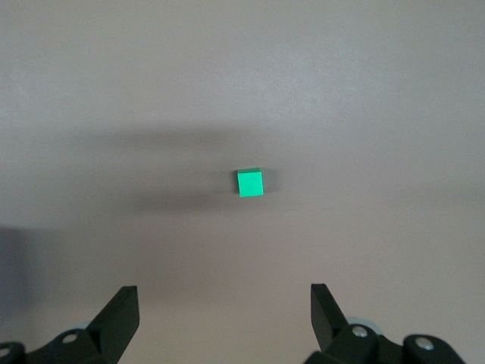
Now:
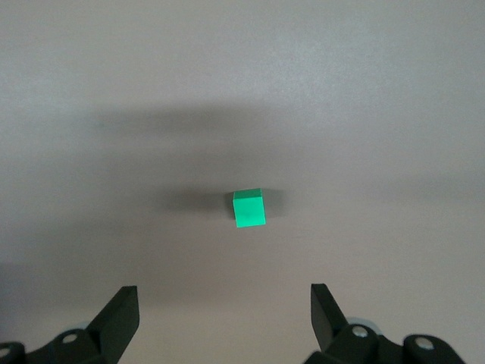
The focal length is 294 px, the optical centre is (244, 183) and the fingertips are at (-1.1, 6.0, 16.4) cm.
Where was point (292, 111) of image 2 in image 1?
[288, 119]
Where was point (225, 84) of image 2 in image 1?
[222, 96]
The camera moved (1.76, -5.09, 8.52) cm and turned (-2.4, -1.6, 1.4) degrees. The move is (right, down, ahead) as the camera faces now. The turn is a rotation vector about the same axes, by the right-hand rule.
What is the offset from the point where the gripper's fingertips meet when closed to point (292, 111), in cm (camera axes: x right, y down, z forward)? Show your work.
Same point in image 1: (288, 119)
Lens distortion: small
Without the rotation = (288, 119) rotated by (2.4, 1.6, -1.4) degrees = (295, 104)
Parallax in y = 104 − 111 = -7 px, too small to triangulate
Depth ≈ 35.1 cm
Right of the camera = (x − centre x) × depth ÷ focal length = (292 − 244) × 35.1 ÷ 294 = 5.7 cm
Down from the camera = (y − centre y) × depth ÷ focal length = (111 − 183) × 35.1 ÷ 294 = -8.6 cm
Offset = (right, down, depth) − fingertips = (5.7, -8.6, 35.1) − (-1.1, 6.0, 16.4) = (6.8, -14.6, 18.7) cm
Would the fingertips close on that exact spot? no
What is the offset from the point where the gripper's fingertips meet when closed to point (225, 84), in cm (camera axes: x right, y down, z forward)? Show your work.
Same point in image 1: (222, 96)
Lens distortion: small
Without the rotation = (222, 96) rotated by (2.4, 1.6, -1.4) degrees = (228, 83)
Parallax in x = 228 − 225 = 3 px, too small to triangulate
Depth ≈ 34.5 cm
Right of the camera = (x − centre x) × depth ÷ focal length = (225 − 244) × 34.5 ÷ 294 = -2.2 cm
Down from the camera = (y − centre y) × depth ÷ focal length = (84 − 183) × 34.5 ÷ 294 = -11.6 cm
Offset = (right, down, depth) − fingertips = (-2.2, -11.6, 34.5) − (-1.1, 6.0, 16.4) = (-1.1, -17.6, 18.1) cm
Would the fingertips close on that exact spot? no
